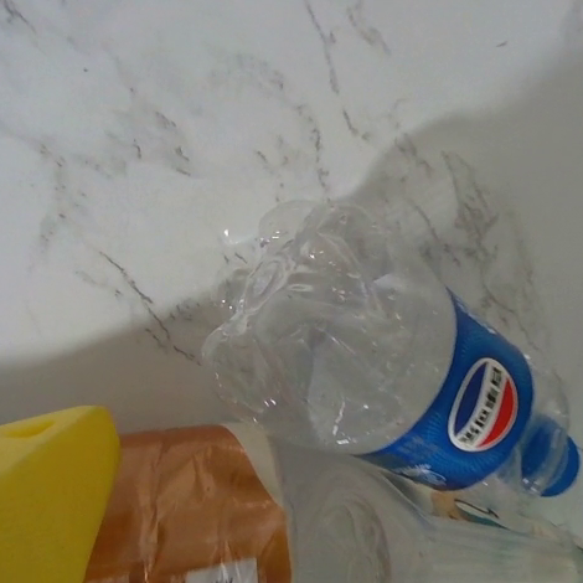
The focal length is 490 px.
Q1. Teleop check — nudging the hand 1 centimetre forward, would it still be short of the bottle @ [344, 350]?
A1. Yes.

